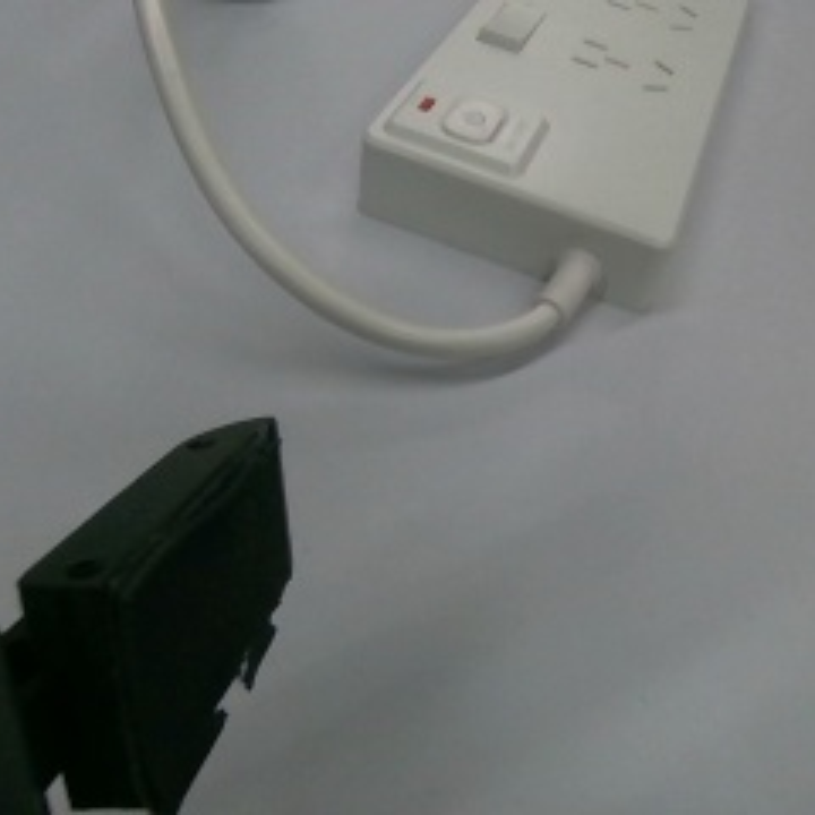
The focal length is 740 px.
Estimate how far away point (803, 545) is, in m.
0.168
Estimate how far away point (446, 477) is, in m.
0.163
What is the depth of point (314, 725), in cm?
12.9
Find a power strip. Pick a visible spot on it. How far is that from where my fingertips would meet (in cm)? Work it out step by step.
Where the fingertips would meet: at (579, 456), depth: about 11.4 cm
Power strip: at (534, 144), depth: about 19.6 cm
Forward = object depth - fingertip depth = 19.6 - 11.4 = 8.2 cm
Right of the fingertips: about -0.5 cm
Down from the fingertips: about -7.8 cm
Total distance = sqrt(forward^2 + right^2 + down^2) = sqrt(8.2^2 + (-0.5)^2 + (-7.8)^2) = 11.3 cm
